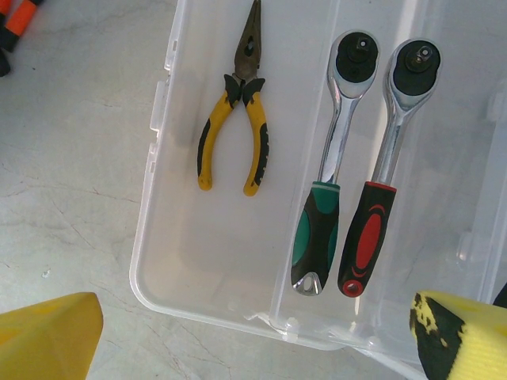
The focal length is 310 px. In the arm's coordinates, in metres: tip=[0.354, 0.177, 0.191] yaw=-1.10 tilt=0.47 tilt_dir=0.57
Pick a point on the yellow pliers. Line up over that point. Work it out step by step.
Yellow pliers: pixel (243, 85)
Where the gripper would land: (264, 235)
Offset right in the picture ≈ -0.015 m
Offset up in the picture ≈ 0.125 m
Picture right, in the arm's axes = (cos(yaw), sin(yaw)) = (cos(-1.10), sin(-1.10)) = (0.454, -0.891)
Picture up, in the arm's axes = (-sin(yaw), cos(yaw)) = (0.891, 0.454)
Move = offset right · picture right + offset up · picture up = -0.015 · (0.454, -0.891) + 0.125 · (0.891, 0.454) = (0.105, 0.070) m
Goal = tip + move = (0.354, 0.177) + (0.105, 0.070) = (0.459, 0.247) m
Distance to move = √(0.105² + 0.070²) = 0.126 m
Already lined up (within 0.02 m)? 0.126 ≥ 0.02, so no
